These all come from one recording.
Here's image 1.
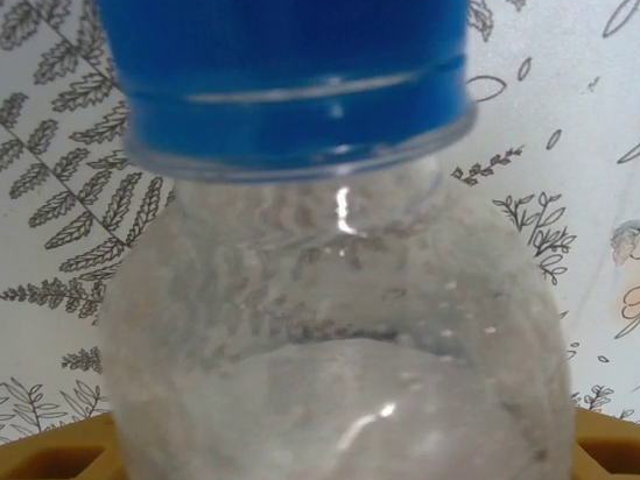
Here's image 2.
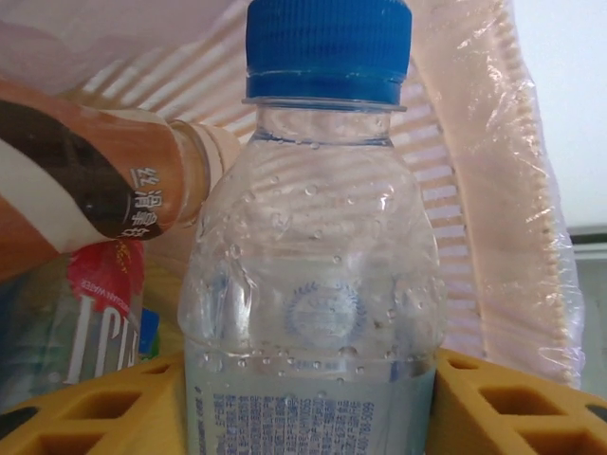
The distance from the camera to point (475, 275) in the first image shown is 78 mm.
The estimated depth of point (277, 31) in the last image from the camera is 67 mm.
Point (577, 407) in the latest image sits 62 mm from the camera.
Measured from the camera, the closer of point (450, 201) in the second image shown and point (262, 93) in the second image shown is point (262, 93) in the second image shown.
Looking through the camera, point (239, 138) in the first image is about 67 mm away.
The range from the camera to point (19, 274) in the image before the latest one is 83 mm.
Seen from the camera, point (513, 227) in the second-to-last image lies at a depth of 83 mm.
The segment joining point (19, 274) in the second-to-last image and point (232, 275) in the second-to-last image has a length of 42 mm.
